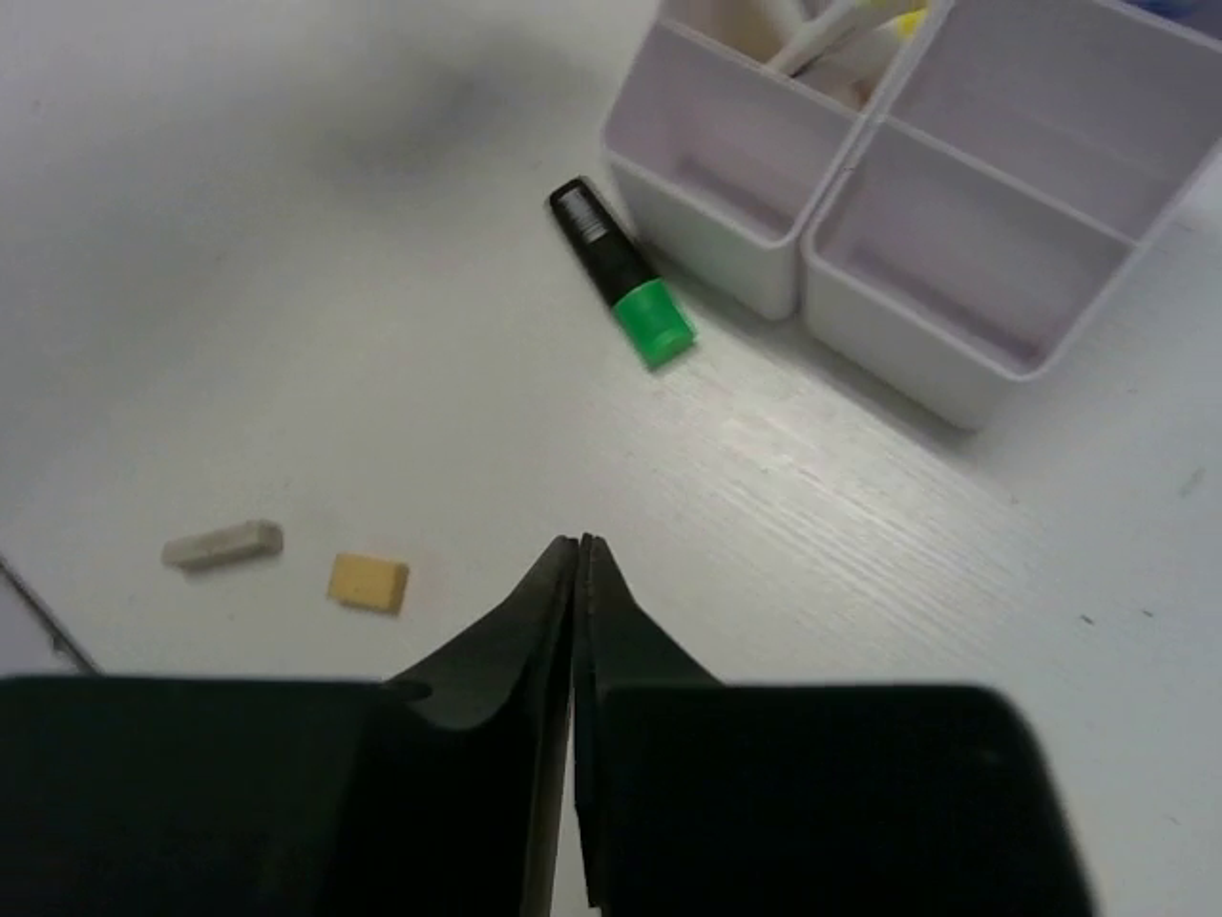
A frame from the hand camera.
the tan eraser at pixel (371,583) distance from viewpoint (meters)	0.342
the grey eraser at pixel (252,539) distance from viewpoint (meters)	0.353
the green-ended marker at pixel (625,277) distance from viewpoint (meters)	0.345
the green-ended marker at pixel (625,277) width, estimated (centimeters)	2.5
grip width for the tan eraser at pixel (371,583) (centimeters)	2.3
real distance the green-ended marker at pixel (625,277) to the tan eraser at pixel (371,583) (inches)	7.2
